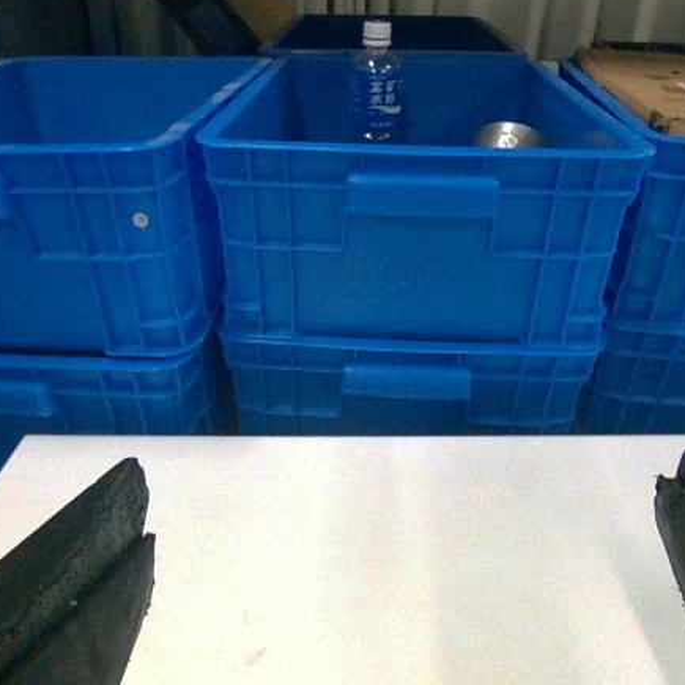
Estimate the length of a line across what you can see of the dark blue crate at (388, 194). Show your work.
Physical span: about 29.2 cm
Opposite edges: (213, 188), (628, 203)
Span in pixels = sqrt((628 - 213)^2 + (203 - 188)^2) = 415 px
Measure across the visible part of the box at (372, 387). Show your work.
Physical span: about 28.4 cm
Opposite edges: (235, 382), (576, 395)
Span in pixels = sqrt((576 - 235)^2 + (395 - 382)^2) = 341 px
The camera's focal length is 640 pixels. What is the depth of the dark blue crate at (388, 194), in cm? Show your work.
Depth = focal length * physical span / span in pixels = 640 * 29.2 / 415 = 45.0 cm
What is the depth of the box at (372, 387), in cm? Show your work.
Depth = focal length * physical span / span in pixels = 640 * 28.4 / 341 = 53.3 cm
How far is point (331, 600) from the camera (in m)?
0.37
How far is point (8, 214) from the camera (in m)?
0.41
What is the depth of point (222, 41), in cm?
117.6
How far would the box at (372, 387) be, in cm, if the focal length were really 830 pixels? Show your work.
Depth = focal length * physical span / span in pixels = 830 * 28.4 / 341 = 69.1 cm
